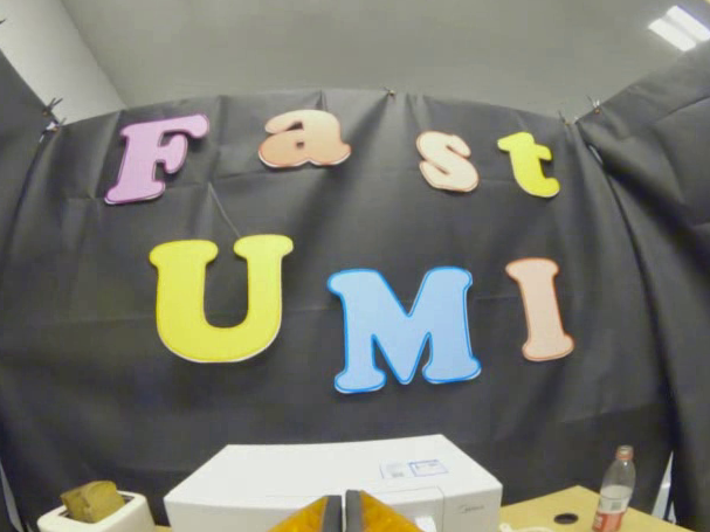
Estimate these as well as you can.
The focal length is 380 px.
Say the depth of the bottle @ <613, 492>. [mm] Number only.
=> 405
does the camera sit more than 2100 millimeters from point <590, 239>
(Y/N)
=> N.
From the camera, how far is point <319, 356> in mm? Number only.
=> 788
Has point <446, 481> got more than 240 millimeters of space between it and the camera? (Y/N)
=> Y.
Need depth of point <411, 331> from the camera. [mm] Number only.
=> 838
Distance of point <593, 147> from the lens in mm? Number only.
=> 1182
